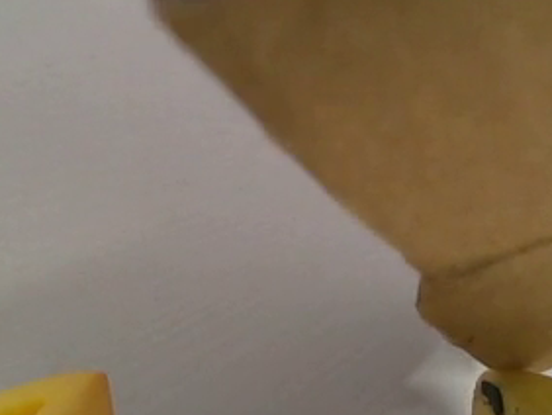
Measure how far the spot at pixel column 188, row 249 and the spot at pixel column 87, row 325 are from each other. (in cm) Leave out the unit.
3.2

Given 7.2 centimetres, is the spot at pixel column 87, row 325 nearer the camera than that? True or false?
False

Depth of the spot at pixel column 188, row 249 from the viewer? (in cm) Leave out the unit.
17.3

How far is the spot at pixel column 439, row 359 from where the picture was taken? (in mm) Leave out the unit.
258

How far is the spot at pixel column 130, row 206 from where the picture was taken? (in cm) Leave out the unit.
16.1

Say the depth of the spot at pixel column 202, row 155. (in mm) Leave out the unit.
180

